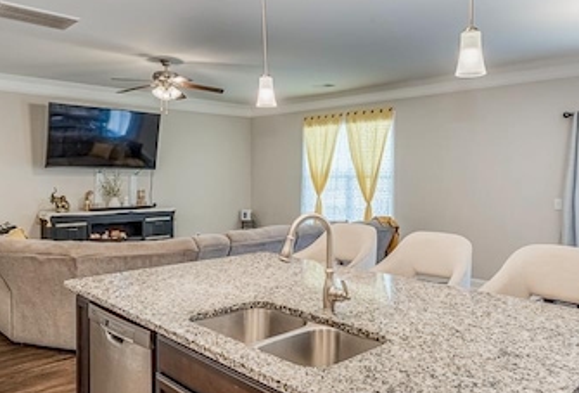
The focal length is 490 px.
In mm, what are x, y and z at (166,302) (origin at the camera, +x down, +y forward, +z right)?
(442, 2160, -505)

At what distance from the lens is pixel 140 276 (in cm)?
265

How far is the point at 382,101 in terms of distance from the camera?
6.84m

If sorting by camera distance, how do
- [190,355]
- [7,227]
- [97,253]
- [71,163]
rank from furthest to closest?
[71,163] > [7,227] > [97,253] > [190,355]

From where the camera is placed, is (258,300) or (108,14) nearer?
(258,300)

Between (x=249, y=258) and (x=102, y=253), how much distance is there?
1498mm

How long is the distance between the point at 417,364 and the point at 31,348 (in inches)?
153

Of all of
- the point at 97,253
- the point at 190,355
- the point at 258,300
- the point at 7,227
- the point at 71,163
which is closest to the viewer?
the point at 190,355

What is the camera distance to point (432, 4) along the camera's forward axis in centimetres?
349

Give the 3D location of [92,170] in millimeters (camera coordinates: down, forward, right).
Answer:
(-385, 7391, -2772)

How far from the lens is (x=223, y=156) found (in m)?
8.70

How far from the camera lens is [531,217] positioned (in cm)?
528

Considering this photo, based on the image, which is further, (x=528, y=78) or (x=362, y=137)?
(x=362, y=137)

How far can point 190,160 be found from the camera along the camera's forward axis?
8300mm

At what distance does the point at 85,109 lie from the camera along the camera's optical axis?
688 cm

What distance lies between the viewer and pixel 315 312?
6.35 feet

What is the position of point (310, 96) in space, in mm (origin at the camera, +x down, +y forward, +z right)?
(-1586, 7700, 360)

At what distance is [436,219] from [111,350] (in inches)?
188

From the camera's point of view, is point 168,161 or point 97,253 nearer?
point 97,253

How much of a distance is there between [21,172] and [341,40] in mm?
4690

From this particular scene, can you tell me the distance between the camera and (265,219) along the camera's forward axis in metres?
8.74

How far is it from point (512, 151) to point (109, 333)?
475cm

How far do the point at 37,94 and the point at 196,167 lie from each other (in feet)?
8.14
